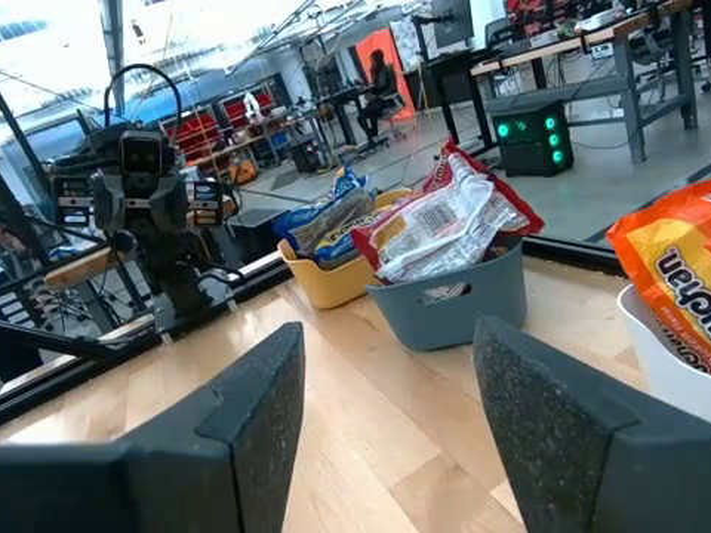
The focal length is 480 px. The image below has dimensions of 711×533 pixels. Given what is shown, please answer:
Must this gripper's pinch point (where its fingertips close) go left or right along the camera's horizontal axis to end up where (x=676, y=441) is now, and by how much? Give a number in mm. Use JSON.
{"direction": "right", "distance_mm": 29}

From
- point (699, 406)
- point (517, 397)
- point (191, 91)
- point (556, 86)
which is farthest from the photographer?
point (191, 91)

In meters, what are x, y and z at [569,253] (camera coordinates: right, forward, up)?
(0.229, 0.519, 0.014)

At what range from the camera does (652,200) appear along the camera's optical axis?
94.82 inches

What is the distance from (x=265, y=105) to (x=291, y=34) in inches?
27.43

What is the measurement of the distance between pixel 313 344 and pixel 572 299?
275 mm

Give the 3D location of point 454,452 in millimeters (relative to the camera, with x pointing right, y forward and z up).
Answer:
(67, 332, -128)

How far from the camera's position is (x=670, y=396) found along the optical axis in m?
0.27

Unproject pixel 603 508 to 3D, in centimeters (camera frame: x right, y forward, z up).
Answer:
(3.2, 6.3, -3.1)

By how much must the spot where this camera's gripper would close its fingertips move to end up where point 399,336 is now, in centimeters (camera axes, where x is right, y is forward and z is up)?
(3.4, 35.9, -5.0)

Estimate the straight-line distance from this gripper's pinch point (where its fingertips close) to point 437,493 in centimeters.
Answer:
23.5

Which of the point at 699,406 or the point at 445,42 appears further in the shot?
the point at 445,42

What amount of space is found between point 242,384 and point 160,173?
1.837ft

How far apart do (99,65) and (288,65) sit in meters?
1.65

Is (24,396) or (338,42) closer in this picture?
(24,396)

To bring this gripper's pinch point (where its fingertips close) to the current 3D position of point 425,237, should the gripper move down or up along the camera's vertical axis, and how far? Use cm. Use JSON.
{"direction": "up", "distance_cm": 4.4}

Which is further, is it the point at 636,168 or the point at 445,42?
the point at 445,42

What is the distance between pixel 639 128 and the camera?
2.97m

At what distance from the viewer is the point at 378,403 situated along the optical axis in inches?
16.09

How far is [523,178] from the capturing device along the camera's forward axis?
3.48 meters

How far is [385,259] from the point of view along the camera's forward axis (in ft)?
1.44

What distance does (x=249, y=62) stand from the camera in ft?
14.68

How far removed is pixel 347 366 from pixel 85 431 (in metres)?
0.32

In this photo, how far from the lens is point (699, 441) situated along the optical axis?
0.05 metres

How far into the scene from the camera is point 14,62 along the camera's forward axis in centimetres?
374.6

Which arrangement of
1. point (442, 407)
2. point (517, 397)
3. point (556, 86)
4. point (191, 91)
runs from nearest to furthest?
point (517, 397)
point (442, 407)
point (556, 86)
point (191, 91)

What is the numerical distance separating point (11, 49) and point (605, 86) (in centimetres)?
440.7
